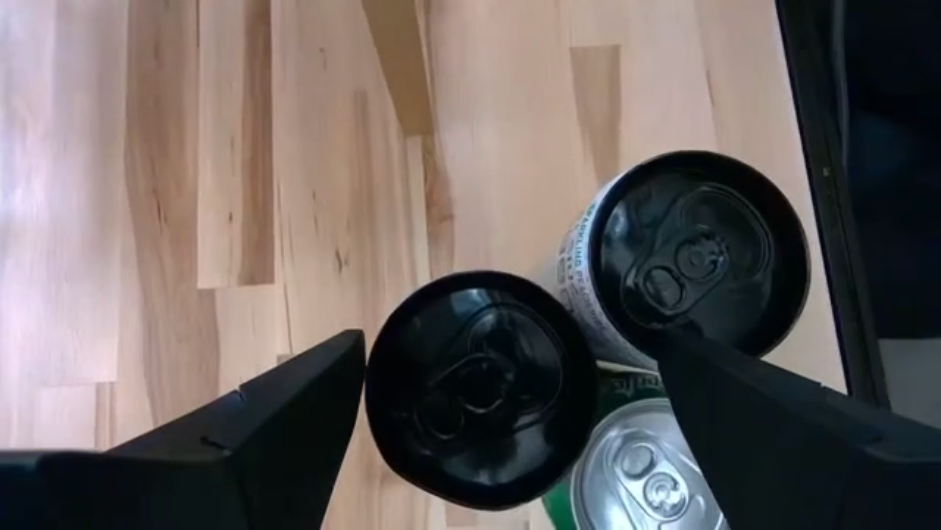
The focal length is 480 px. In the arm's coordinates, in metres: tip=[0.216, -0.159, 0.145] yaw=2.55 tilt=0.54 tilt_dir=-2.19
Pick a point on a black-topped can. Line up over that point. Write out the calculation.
Black-topped can: at (481, 383)
Spot straight below the gripper: (515, 352)
Gap right in the picture ≈ -0.008 m
Gap up in the picture ≈ -0.008 m
Picture right, in the arm's axes = (cos(yaw), sin(yaw)) = (cos(2.55), sin(2.55)) = (-0.830, 0.558)
Picture up, in the arm's axes = (-sin(yaw), cos(yaw)) = (-0.558, -0.830)
Move = gap right × picture right + gap up × picture up = -0.008 × (-0.830, 0.558) + (-0.008) × (-0.558, -0.830) = (0.011, 0.002) m
New position = tip + move = (0.216, -0.159) + (0.011, 0.002) = (0.227, -0.157) m
Distance to move = √(0.011² + 0.002²) = 0.011 m
Lined up already (within 0.02 m)? 0.011 < 0.02, so yes
